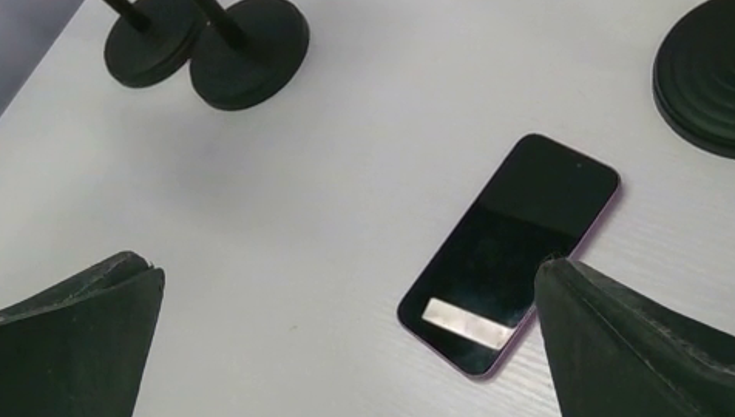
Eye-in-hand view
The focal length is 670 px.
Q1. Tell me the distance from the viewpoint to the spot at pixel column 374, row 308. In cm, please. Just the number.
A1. 42.3

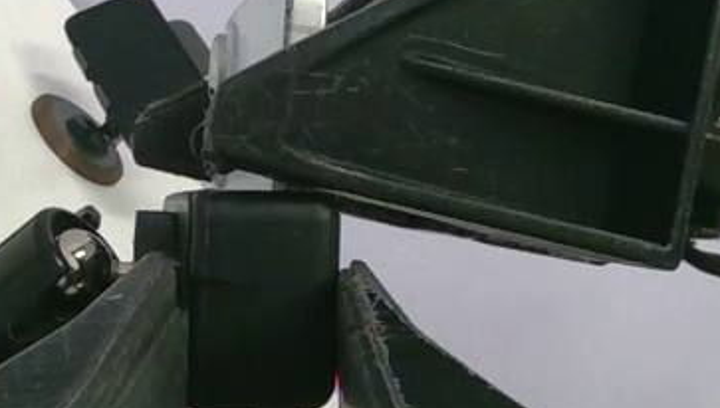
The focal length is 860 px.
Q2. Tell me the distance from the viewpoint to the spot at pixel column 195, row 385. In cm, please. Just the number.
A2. 9.9

